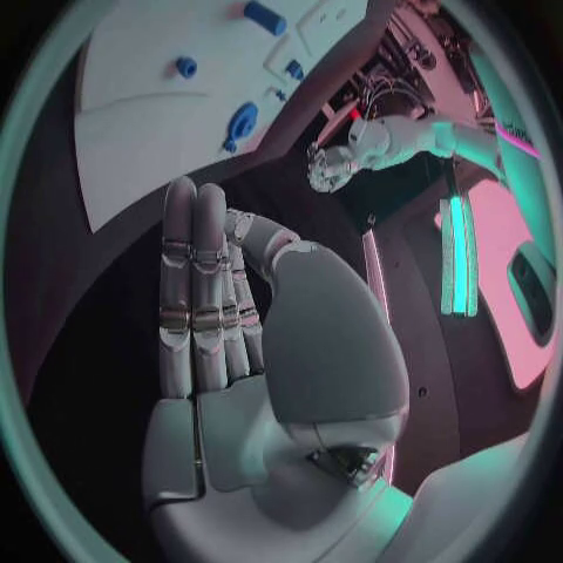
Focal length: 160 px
> How much distance lies between the point at (391,291) and the point at (394,312), point to point?
(1) 59 centimetres
(2) 27 centimetres
2
> Camera distance of the point at (391,291)?
(1) 267 centimetres
(2) 176 centimetres
2
> how far is the point at (167,168) from the point at (399,321) in real life
(1) 209 centimetres
(2) 123 centimetres
1
